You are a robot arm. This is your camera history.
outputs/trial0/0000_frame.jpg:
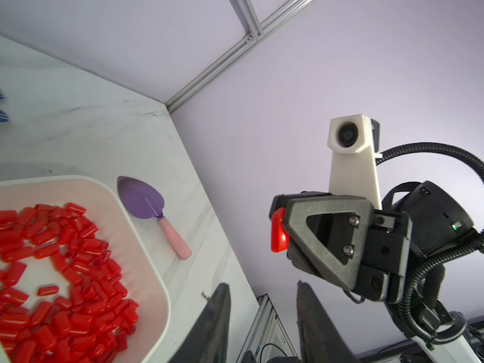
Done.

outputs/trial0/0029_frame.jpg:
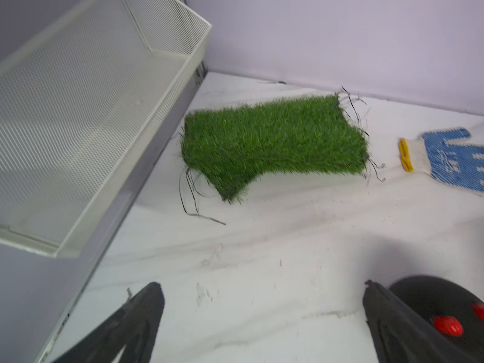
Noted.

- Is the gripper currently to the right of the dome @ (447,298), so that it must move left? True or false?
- False.
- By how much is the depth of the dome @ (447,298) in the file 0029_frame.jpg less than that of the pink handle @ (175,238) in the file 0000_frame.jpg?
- 23.7 cm.
